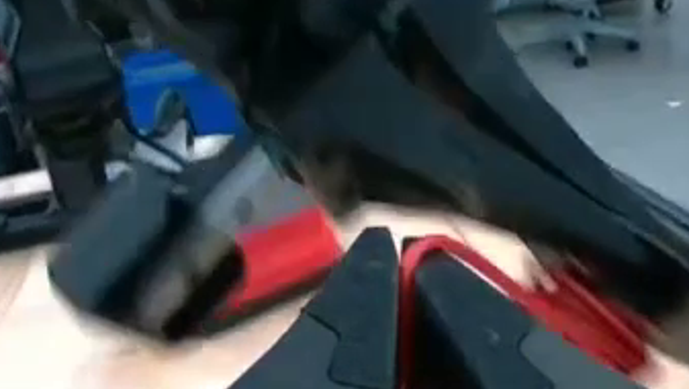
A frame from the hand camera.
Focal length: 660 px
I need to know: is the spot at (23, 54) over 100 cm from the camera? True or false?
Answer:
false
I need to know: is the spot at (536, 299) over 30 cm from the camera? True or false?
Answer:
false
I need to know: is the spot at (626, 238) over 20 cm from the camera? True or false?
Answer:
false
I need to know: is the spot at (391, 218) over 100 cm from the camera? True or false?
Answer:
false
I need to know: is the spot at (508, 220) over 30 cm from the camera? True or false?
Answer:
false
